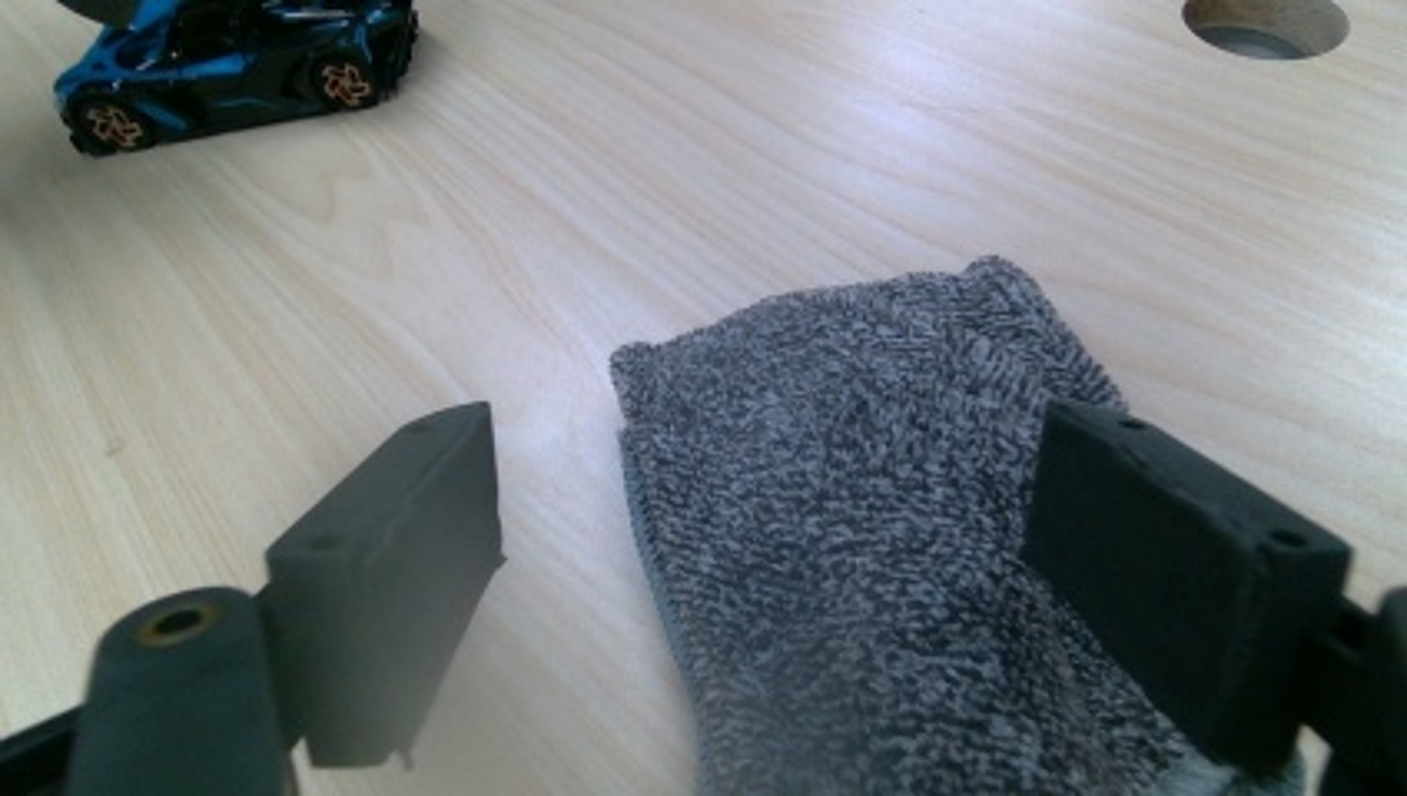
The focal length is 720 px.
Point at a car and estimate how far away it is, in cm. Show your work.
Pixel: (233, 54)
Edges: (58, 77), (403, 77)
Apparent size = 403 - 58 = 345 px
Physical size ≈ 12.3 cm
Distance from the camera = focal length * physical size / apparent size = 720 * 12.3 / 345 = 25.7 cm
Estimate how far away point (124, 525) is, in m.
0.186
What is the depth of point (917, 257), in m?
0.207
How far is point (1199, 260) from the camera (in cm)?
19.5
